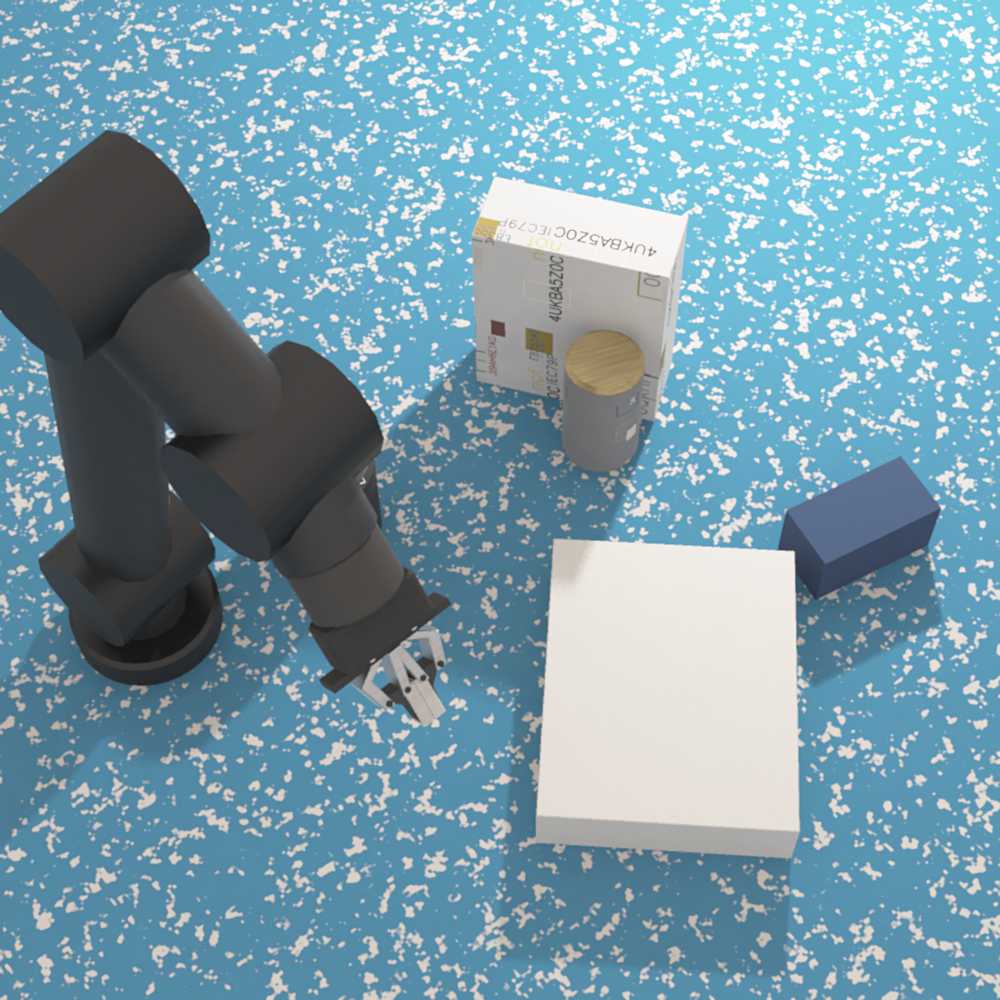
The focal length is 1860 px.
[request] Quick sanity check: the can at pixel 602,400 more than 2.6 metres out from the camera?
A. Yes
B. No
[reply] B
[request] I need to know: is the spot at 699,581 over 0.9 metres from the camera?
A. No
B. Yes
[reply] B
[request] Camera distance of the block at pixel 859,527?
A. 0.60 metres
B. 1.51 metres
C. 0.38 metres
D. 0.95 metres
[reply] B
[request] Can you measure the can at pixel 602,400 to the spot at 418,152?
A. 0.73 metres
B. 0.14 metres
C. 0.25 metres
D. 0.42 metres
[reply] D
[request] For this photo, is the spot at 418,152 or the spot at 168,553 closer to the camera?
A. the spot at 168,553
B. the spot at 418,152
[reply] A
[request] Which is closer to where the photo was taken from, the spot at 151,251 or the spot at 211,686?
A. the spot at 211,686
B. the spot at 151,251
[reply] B
